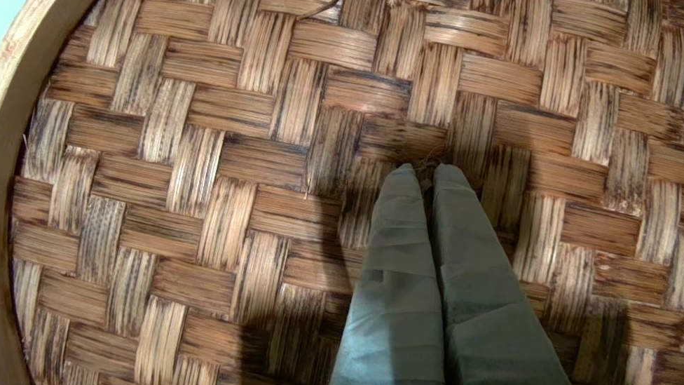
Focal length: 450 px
Please give distance of the spot seen at (429,163) from the bamboo steamer lid seen at (216,144). A rough figure will do. Reply in plain English. Answer: Straight-line distance, the spot seen at (429,163) to the bamboo steamer lid seen at (216,144): 6 cm.
What's the depth of the spot seen at (429,163) in this frame? A rough figure will do. Use a full sentence. Answer: The distance between the lens and the spot seen at (429,163) is 13 cm.
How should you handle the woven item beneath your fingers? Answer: Hold it by the rim and avoid snagging the strips
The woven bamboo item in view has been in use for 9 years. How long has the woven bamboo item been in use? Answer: 9 years
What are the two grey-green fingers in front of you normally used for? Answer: Gripping and picking up objects
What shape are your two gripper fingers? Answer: They are long and taper to narrow, rounded tips.
